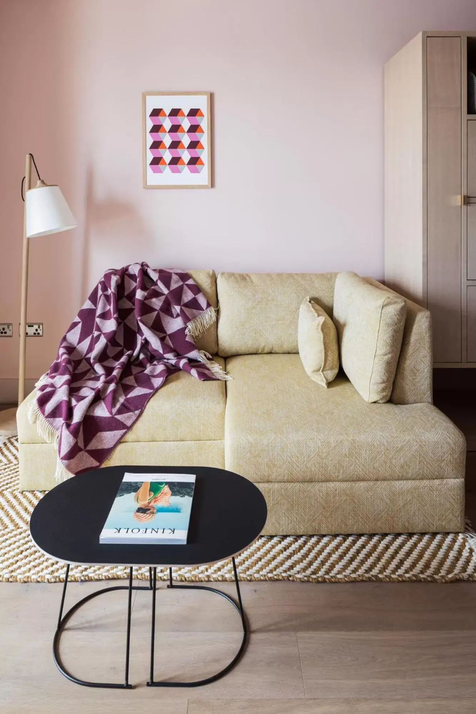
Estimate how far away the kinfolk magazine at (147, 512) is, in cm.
145.5
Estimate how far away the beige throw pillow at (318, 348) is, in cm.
244.9
